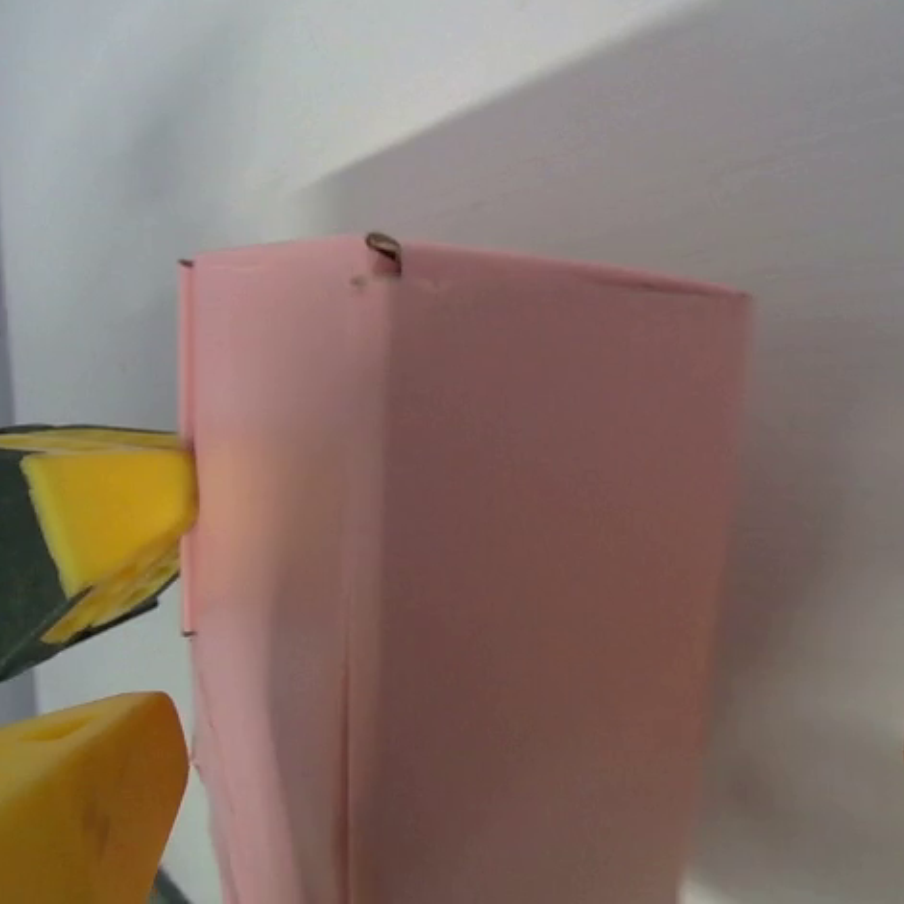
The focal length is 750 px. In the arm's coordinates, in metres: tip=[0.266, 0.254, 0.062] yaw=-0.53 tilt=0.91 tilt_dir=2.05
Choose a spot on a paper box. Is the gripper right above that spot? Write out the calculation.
Paper box: at (498, 561)
Where the gripper would land: (739, 654)
Error right in the image ≈ 0.012 m (measured in the arm's xy plane; from this camera angle, the point appears left of the landing spot)
Error up in the image ≈ 0.025 m
Image right, in the arm's axes = (cos(yaw), sin(yaw)) = (cos(-0.53), sin(-0.53)) = (0.863, -0.506)
Image up, in the arm's axes = (-sin(yaw), cos(yaw)) = (0.506, 0.863)
Move = error right × image right + error up × image up = 0.012 × (0.863, -0.506) + 0.025 × (0.506, 0.863) = (0.023, 0.016) m
Goal = tip + move = (0.266, 0.254) + (0.023, 0.016) = (0.289, 0.270) m
Distance to move = √(0.023² + 0.016²) = 0.028 m
Lined up (within 0.02 m)? 0.028 ≥ 0.02, so no
